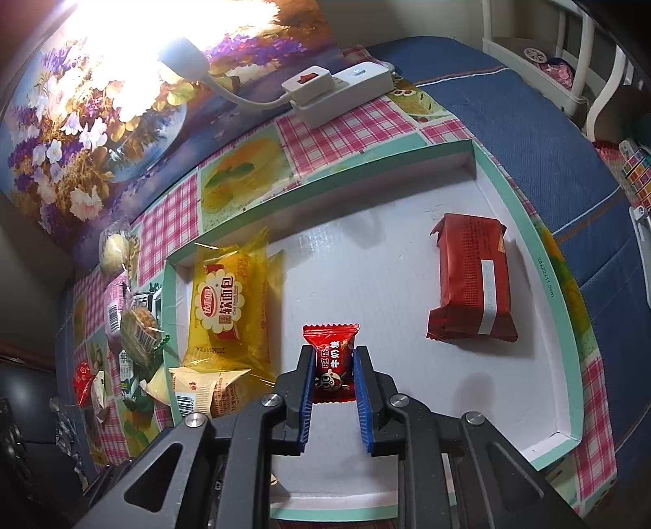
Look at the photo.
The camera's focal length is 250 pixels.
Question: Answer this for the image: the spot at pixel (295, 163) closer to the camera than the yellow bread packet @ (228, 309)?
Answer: No

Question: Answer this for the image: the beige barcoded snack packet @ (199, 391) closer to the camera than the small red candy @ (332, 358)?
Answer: No

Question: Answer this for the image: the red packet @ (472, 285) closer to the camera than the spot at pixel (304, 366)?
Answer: No

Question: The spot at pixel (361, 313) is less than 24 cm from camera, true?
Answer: Yes

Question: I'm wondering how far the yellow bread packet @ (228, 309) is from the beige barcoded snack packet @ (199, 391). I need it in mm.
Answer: Roughly 57 mm

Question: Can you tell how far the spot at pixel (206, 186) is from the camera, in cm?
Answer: Roughly 25.9 cm

